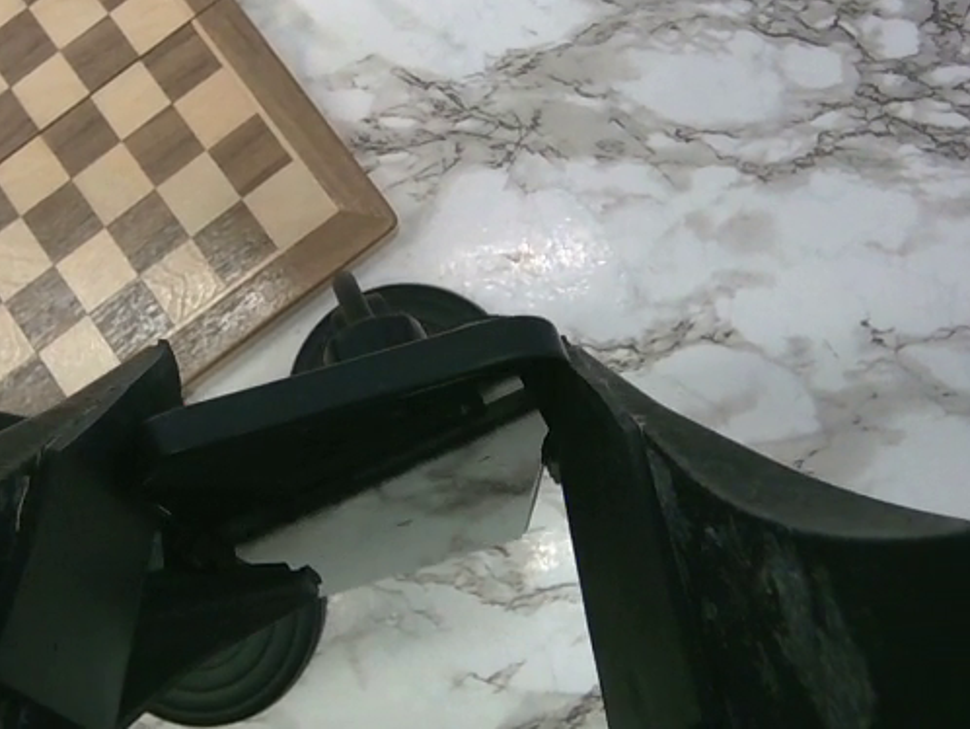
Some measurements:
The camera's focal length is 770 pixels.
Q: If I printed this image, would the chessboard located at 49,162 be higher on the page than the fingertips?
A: Yes.
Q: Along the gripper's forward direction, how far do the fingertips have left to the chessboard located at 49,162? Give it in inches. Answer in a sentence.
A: Depth-wise, along the approach, the chessboard located at 49,162 lies in front of the fingers by 7.8 in.
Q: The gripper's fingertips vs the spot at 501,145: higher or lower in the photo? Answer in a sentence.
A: In the photo, the gripper's fingertips appear lower than the spot at 501,145.
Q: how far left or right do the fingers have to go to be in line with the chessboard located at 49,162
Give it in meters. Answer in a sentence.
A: Relative to the jaws, the side-to-side position of the chessboard located at 49,162 is 0.161 m to the left.
